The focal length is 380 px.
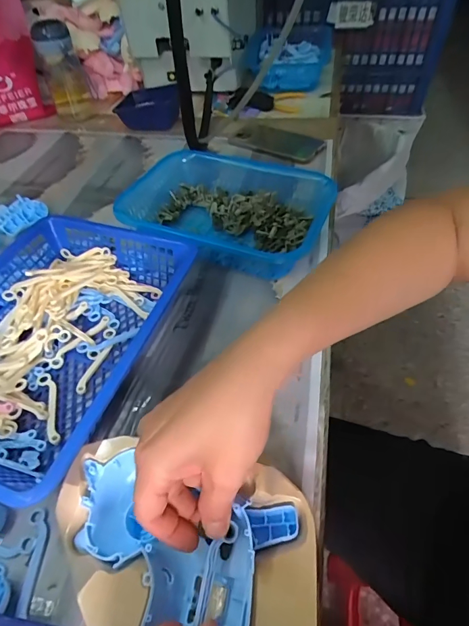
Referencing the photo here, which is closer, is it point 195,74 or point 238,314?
point 238,314

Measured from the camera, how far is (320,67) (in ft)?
2.63

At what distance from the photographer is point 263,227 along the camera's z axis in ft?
1.64

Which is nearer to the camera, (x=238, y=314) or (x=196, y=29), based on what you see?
(x=238, y=314)

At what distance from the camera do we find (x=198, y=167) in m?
0.55

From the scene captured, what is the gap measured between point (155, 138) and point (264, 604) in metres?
0.72

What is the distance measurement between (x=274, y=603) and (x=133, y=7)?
90.3 centimetres

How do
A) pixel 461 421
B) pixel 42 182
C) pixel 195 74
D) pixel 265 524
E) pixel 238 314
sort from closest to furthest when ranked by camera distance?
pixel 265 524, pixel 238 314, pixel 42 182, pixel 195 74, pixel 461 421

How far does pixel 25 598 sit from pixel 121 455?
117 millimetres

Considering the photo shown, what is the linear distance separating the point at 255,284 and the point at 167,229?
0.12 meters

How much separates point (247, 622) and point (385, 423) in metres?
0.95

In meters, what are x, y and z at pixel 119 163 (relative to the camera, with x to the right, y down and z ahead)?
(-0.205, -0.267, 0.687)

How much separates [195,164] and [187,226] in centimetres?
9.1

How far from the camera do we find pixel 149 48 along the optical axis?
761 mm

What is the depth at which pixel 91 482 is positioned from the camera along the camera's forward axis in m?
0.28

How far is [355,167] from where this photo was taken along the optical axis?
3.922 ft

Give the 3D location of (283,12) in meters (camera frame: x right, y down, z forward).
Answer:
(0.137, -0.838, 1.070)

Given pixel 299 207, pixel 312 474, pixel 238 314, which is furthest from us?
pixel 299 207

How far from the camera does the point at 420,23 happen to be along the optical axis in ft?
3.48

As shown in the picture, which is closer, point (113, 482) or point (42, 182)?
point (113, 482)

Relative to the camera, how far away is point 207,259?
47.3 centimetres

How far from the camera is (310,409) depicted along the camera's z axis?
0.35 m

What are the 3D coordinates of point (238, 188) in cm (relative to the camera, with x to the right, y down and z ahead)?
(0.6, -18.0, 55.8)
